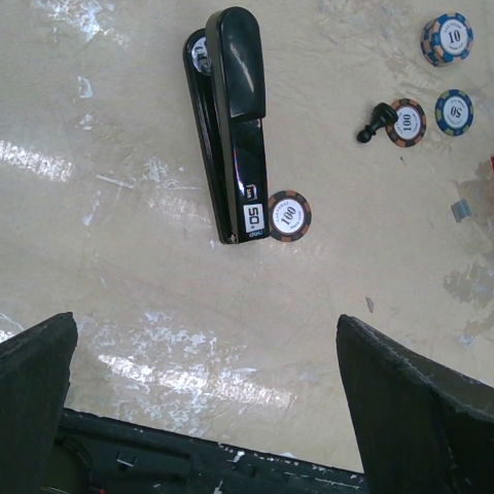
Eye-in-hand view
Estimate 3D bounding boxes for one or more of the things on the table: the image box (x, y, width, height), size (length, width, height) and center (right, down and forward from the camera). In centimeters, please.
- black stapler: [183, 7, 87, 237], [14.4, 3.1, 7.1], [-1.0, -7.5, 29.1] cm

